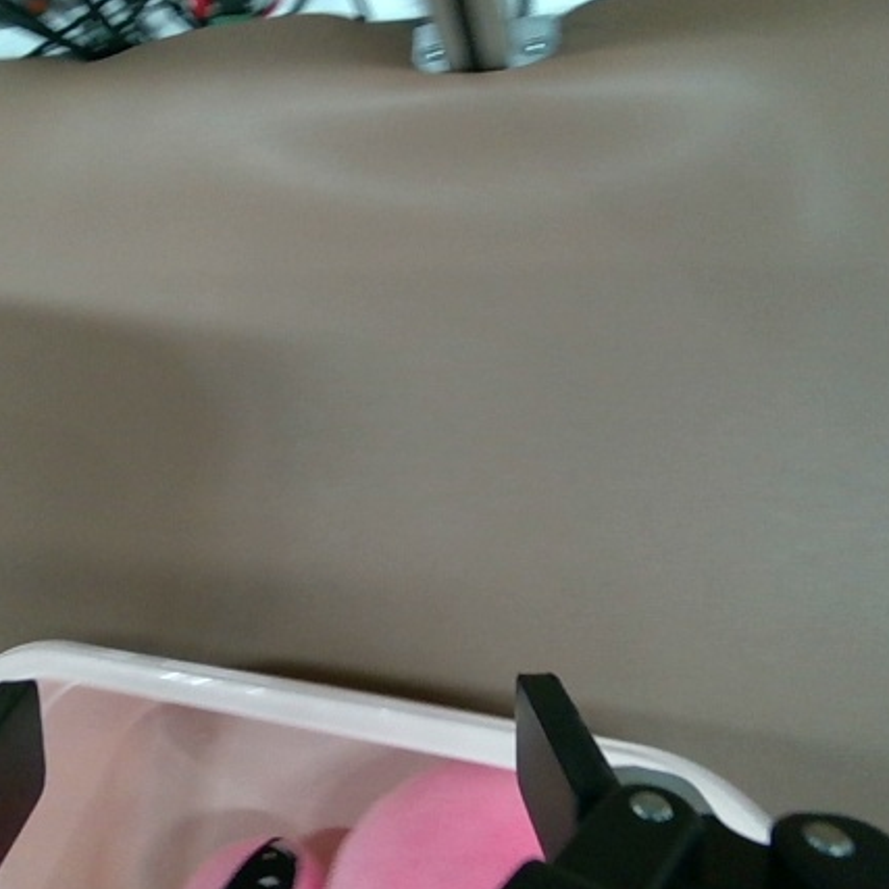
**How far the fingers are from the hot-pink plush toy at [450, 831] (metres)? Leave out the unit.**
0.188

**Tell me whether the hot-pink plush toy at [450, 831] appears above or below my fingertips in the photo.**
below

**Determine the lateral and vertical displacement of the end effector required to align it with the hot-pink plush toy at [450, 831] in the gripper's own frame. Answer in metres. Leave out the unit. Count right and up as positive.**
(0.057, -0.123)

